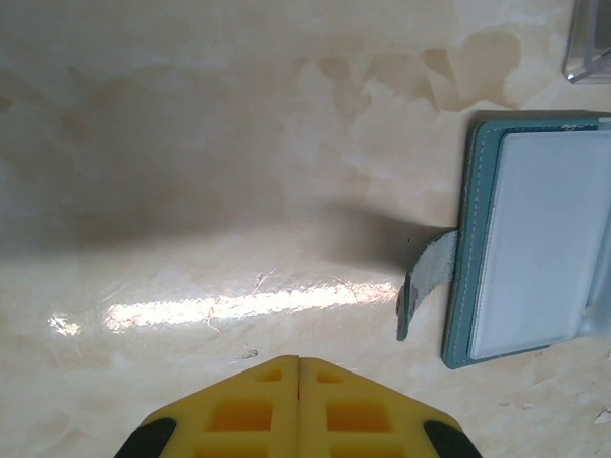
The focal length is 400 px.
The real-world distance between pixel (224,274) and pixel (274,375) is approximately 0.057 m.
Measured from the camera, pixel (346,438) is 0.060 m away.
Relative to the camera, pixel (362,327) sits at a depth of 0.157 m.
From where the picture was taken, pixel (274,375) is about 0.082 m away.
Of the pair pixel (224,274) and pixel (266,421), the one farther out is pixel (224,274).
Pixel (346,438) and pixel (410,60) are 0.116 m apart.
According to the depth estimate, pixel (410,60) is 0.131 m from the camera.
